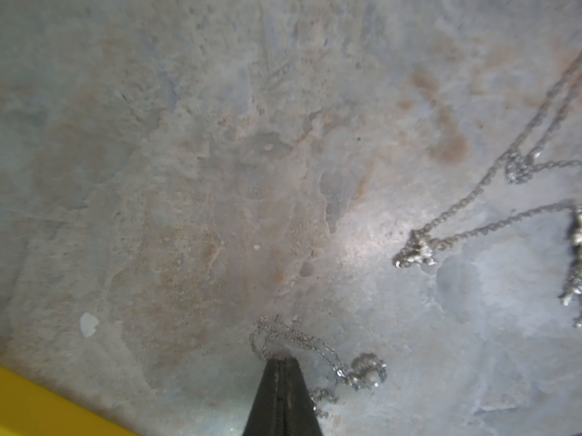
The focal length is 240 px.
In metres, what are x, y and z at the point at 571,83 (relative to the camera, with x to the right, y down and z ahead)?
(0.084, -0.038, 0.078)

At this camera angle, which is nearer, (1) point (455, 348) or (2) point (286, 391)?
(2) point (286, 391)

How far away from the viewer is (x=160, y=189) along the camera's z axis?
0.077m

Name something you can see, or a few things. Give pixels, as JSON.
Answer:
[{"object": "thin silver necklace", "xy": [323, 350]}]

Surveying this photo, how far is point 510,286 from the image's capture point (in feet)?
0.298

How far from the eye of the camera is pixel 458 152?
0.080 m

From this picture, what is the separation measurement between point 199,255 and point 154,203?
2.1 cm

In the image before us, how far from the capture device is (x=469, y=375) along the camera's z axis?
98 millimetres

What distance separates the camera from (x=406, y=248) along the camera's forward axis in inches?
3.38

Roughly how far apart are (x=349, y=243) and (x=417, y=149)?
35mm

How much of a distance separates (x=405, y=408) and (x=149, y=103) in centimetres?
14.1

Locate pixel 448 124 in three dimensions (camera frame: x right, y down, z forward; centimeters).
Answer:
(4.9, -2.7, 7.8)

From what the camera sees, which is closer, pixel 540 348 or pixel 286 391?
pixel 286 391

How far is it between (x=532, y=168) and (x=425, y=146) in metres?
0.037

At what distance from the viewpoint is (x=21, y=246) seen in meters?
0.078

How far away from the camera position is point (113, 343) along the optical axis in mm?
86

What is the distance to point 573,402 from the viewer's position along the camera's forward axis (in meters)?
0.104
